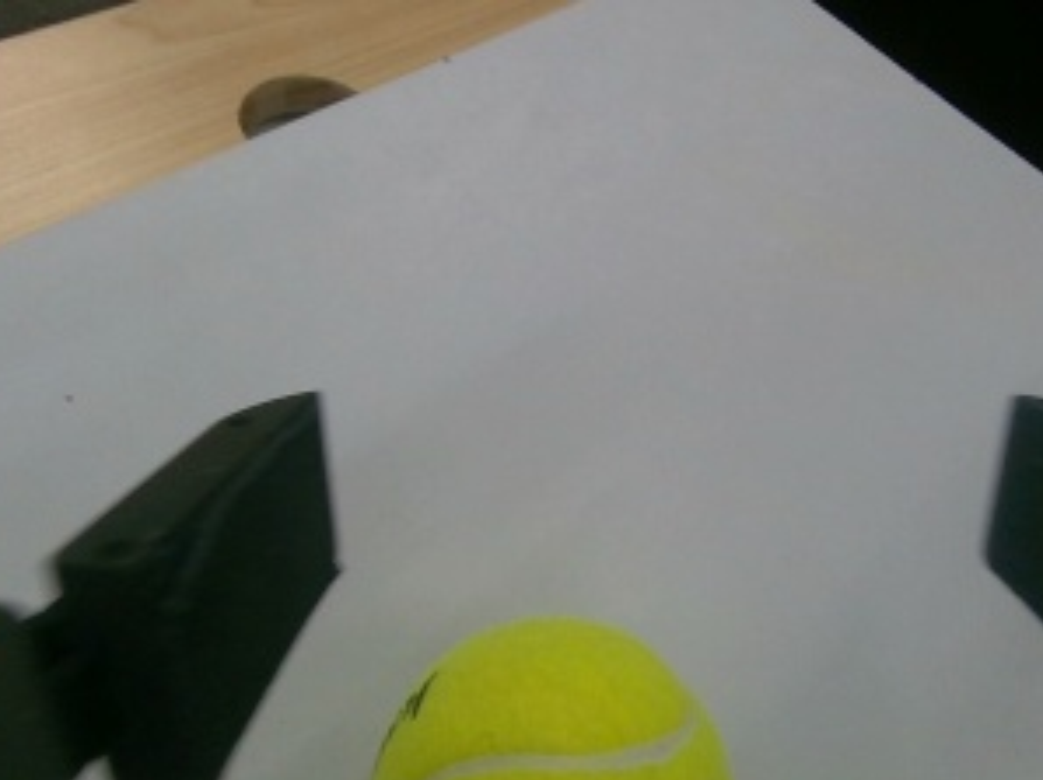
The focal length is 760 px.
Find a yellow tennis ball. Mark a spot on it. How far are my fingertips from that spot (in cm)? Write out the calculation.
Where the fingertips would meet: pixel (649, 433), depth ≈ 11.2 cm
Yellow tennis ball: pixel (551, 743), depth ≈ 11.8 cm
Forward = object depth - fingertip depth = 11.8 - 11.2 = 0.6 cm
Right of the fingertips ≈ -1.5 cm
Down from the fingertips ≈ 4.8 cm
Distance = √(forward² + right² + down²) = √(0.6² + (-1.5)² + 4.8²) = 5.1 cm
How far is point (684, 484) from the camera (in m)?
0.222
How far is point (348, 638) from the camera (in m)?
0.179
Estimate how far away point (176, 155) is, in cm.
24.1
